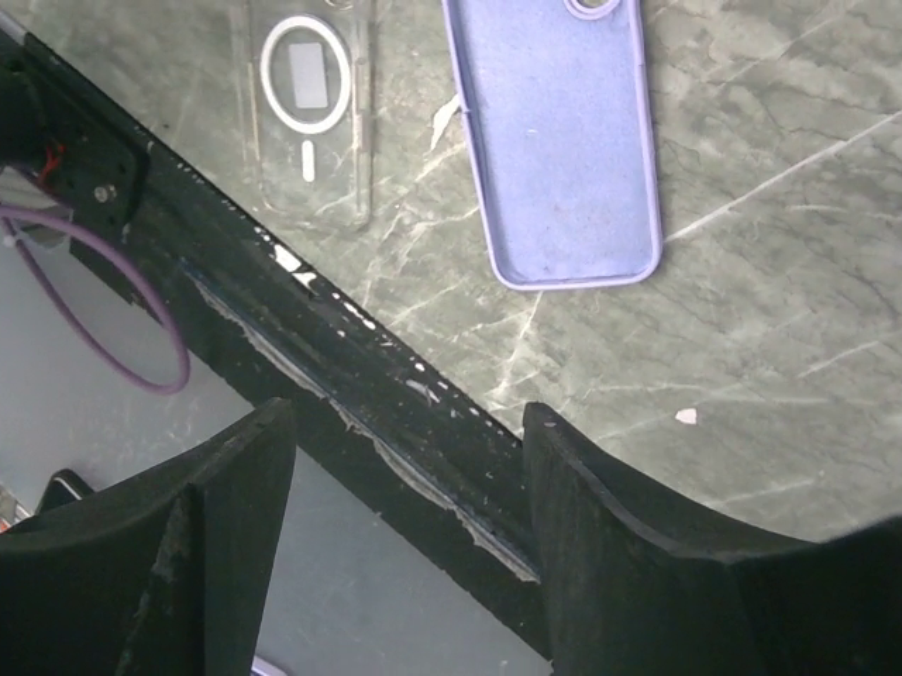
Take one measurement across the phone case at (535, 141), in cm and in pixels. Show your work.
True size ≈ 7.8 cm
Opposite edges: (470, 148), (651, 130)
Size in the image = √((651 − 470)² + (148 − 130)²) = 182 px
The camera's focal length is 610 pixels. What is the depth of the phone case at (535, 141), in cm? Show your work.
Depth = focal length × true size / size in the image = 610 × 7.8 / 182 = 26.1 cm
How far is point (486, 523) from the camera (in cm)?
35.9
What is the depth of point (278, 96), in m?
0.32
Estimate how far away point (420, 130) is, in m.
0.29
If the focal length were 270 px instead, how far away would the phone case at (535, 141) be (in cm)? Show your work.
Depth = focal length × true size / size in the image = 270 × 7.8 / 182 = 11.6 cm
